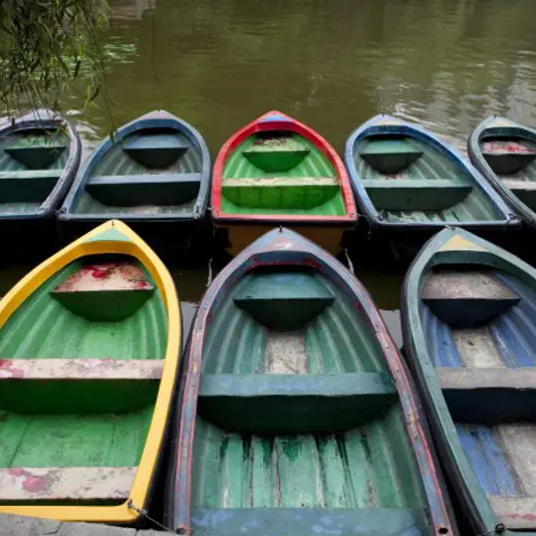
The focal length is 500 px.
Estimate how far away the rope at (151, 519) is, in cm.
226.2
